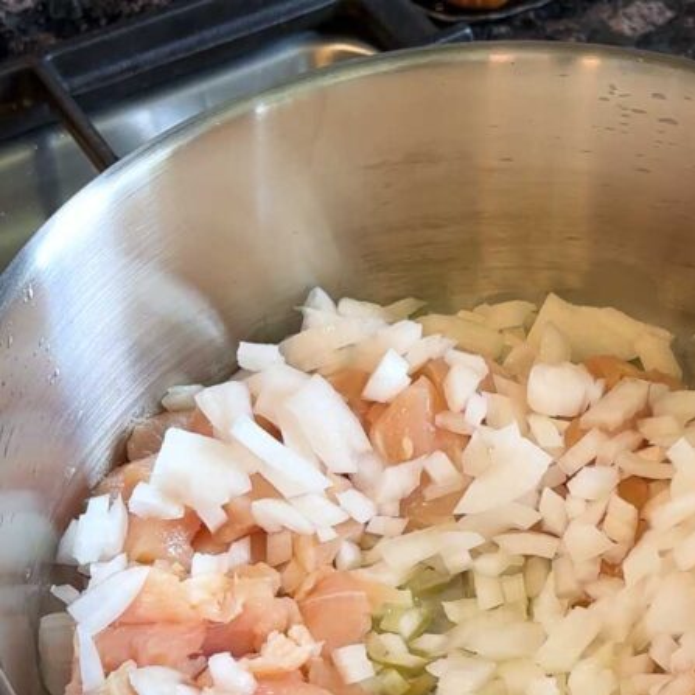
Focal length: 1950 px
> depth of the diced onion piece at 199,473
(in metres) Roughly is fine.
0.50 m
